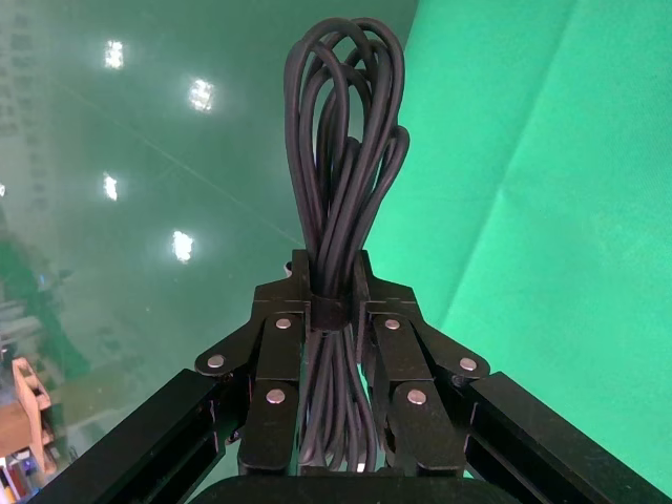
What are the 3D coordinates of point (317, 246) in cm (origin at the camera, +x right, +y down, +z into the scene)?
(-0.6, -0.2, 15.4)

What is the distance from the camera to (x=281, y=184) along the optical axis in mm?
493

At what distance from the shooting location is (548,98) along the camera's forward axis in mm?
322

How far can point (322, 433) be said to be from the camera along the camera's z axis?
15.9 centimetres

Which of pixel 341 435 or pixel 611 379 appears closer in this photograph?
pixel 341 435

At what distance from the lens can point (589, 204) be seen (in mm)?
323

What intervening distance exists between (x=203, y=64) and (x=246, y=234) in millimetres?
205

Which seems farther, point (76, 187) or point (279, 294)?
point (76, 187)

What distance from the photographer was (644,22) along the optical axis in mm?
282

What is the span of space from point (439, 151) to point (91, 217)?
2.257ft

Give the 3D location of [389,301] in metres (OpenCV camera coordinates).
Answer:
(0.015, 0.015, 0.136)

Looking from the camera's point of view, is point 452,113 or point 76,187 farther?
point 76,187

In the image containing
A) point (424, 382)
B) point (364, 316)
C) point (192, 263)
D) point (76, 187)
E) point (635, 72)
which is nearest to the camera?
point (424, 382)

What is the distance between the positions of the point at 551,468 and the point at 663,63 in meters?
0.292

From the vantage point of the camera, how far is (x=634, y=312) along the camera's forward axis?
32.4cm

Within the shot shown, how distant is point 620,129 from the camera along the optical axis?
0.303 meters

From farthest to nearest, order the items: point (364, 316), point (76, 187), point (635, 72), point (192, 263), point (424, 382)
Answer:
point (76, 187) > point (192, 263) > point (635, 72) > point (364, 316) > point (424, 382)

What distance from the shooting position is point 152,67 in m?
0.585

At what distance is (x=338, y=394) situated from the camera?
0.514 feet

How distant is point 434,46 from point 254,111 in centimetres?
21.1

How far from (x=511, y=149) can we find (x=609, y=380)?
7.23 inches

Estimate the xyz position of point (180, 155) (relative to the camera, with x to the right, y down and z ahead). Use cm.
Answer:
(-20.8, -12.8, 59.7)

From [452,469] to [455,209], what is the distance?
0.321m
